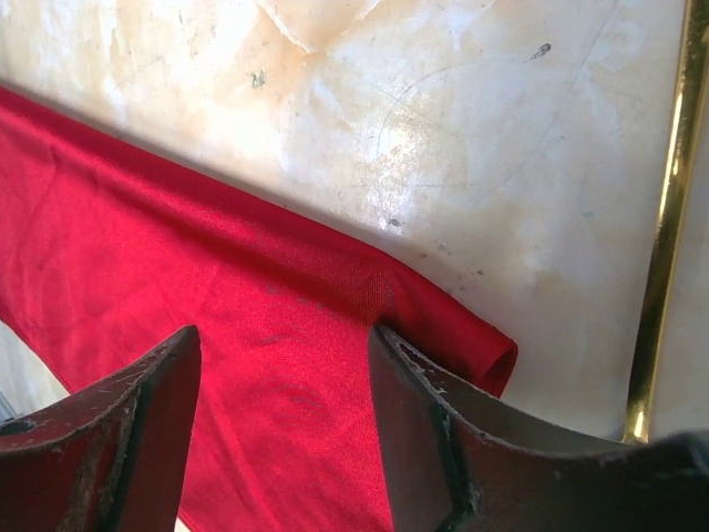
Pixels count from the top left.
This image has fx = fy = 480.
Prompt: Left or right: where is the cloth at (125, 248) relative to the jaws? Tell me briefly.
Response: Left, judging by the image.

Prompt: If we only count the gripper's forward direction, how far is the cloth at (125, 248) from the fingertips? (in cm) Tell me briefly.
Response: Roughly 8.8 cm.

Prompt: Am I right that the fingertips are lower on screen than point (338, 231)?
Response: Yes.

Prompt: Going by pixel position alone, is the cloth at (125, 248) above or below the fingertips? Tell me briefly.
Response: In the picture, the cloth at (125, 248) is above the fingertips.

